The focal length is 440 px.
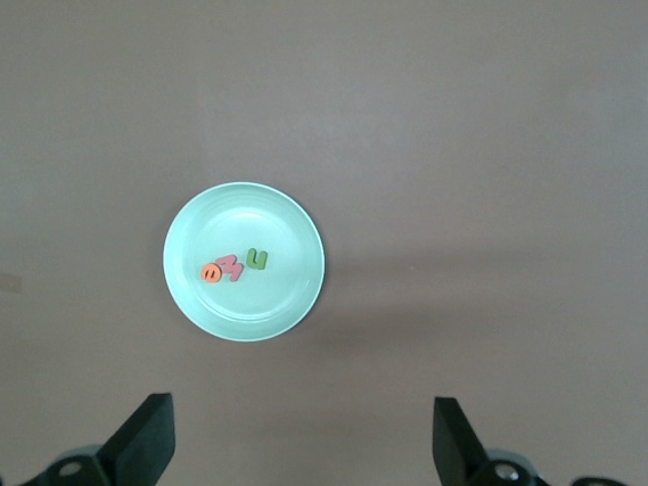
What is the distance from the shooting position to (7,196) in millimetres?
576

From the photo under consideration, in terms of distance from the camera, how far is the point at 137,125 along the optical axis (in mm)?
556

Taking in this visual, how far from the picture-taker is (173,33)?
54.0cm

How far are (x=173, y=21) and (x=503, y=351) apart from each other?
22.97 inches

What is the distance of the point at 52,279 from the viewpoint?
586mm

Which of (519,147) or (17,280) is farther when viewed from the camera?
(17,280)

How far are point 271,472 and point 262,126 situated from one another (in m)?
0.459

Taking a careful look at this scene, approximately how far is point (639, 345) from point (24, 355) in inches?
31.93

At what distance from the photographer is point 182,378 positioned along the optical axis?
1.937 ft

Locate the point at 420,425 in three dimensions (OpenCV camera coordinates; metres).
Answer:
(0.128, 0.241, 0.576)

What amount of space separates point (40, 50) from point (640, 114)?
739mm

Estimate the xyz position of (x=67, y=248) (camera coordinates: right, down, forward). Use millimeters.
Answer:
(-334, 8, 580)

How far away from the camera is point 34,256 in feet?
1.914

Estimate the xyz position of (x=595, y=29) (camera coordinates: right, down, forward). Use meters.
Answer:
(0.322, -0.254, 0.510)

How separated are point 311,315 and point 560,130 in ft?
1.263

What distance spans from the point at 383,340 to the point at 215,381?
9.01 inches

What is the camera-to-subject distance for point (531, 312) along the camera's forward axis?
21.74 inches

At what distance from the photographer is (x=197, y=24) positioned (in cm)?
53.7

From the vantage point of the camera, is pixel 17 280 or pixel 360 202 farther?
pixel 17 280

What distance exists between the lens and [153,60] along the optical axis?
1.789 feet
